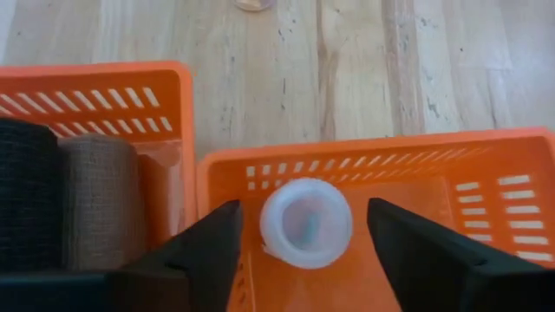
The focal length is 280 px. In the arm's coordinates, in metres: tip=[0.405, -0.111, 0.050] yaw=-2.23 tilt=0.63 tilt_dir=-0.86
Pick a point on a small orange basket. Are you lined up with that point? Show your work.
Small orange basket: pixel (471, 178)
Where the gripper would land if it went straight down: (305, 208)
Gap right in the image ≈ 0.099 m
Gap up in the image ≈ 0.019 m
Image right, in the arm's axes = (cos(yaw), sin(yaw)) = (cos(-2.23), sin(-2.23)) = (-0.612, -0.790)
Image up, in the arm's axes = (-sin(yaw), cos(yaw)) = (0.790, -0.612)
Move = gap right * image right + gap up * image up = 0.099 * (-0.612, -0.790) + 0.019 * (0.790, -0.612) = (-0.046, -0.090) m
Target = tip + move = (0.405, -0.111) + (-0.046, -0.090) = (0.359, -0.201) m
Distance to move = sqrt((-0.046)^2 + (-0.090)^2) = 0.101 m
Lined up (within 0.02 m)? 0.101 >= 0.02, so no
